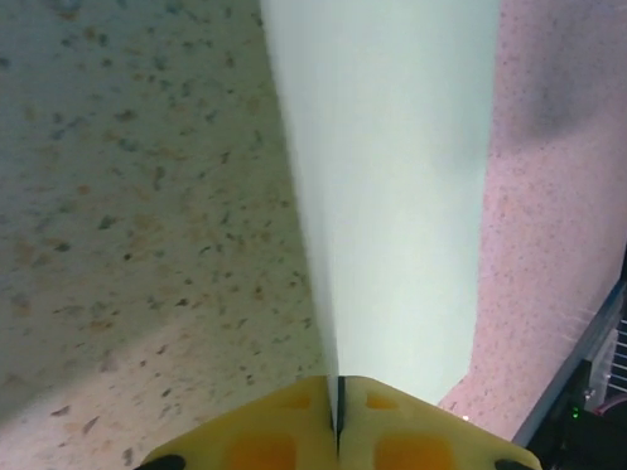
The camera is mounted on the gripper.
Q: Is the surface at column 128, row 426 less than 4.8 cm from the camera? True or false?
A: False
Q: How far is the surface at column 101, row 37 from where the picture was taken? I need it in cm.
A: 9 cm
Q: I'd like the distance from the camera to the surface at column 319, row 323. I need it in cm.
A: 15 cm
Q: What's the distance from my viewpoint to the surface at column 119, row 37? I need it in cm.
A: 9 cm
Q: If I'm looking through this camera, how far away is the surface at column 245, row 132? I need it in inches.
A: 5 in
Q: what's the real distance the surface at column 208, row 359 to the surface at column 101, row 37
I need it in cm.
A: 8 cm
